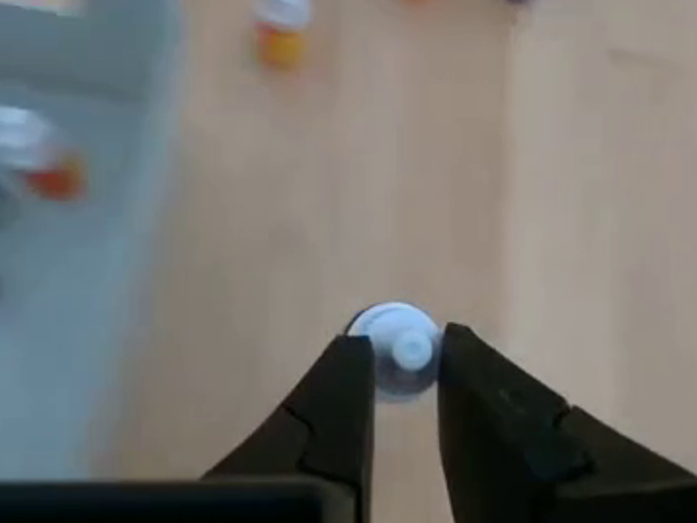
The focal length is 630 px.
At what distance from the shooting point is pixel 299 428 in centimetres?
6.9

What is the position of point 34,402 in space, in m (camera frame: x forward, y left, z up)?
(0.209, 0.105, -0.047)

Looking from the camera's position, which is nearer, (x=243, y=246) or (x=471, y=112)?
(x=243, y=246)

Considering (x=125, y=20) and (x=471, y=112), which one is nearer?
(x=125, y=20)

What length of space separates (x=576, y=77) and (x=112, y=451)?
0.242m

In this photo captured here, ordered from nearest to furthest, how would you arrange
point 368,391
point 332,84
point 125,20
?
point 368,391
point 125,20
point 332,84

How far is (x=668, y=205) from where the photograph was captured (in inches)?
10.50

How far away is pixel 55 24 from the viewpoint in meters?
0.206

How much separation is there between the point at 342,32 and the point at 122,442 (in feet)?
0.606

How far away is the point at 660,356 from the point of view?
24.7cm

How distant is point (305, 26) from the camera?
0.876ft

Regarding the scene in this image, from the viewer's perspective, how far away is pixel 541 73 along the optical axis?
277mm

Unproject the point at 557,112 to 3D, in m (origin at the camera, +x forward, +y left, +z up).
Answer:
(0.272, -0.090, 0.065)

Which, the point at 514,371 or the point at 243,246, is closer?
the point at 514,371

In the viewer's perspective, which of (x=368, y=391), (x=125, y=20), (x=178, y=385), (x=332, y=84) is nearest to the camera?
(x=368, y=391)

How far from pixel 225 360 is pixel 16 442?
72mm

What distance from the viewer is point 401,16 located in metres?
0.276

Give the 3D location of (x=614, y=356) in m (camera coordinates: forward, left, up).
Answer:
(0.244, -0.102, -0.036)

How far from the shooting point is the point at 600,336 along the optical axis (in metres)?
0.245

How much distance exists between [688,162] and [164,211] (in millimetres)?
222

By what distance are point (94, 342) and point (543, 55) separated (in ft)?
0.726

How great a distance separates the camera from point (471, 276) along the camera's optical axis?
245 millimetres

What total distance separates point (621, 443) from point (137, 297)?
0.623ft
